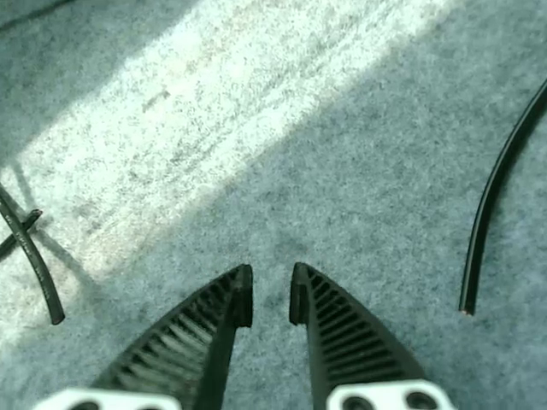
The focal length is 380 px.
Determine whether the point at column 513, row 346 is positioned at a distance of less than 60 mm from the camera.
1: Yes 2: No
2
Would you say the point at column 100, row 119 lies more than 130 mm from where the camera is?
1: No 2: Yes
2
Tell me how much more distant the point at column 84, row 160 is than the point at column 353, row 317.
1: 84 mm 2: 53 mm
1
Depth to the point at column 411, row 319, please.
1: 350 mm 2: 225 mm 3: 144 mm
3
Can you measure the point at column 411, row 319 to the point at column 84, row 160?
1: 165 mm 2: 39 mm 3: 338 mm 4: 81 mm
1
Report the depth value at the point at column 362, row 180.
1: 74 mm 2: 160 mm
2
